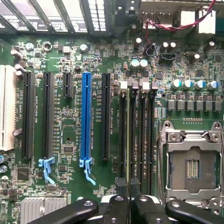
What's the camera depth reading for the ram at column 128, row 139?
The ram at column 128, row 139 has a depth from the camera of 196 mm.
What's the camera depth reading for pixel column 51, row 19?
Pixel column 51, row 19 has a depth from the camera of 175 mm.
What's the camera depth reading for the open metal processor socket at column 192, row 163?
The open metal processor socket at column 192, row 163 has a depth from the camera of 197 mm.
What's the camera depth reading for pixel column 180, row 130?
Pixel column 180, row 130 has a depth from the camera of 198 mm.
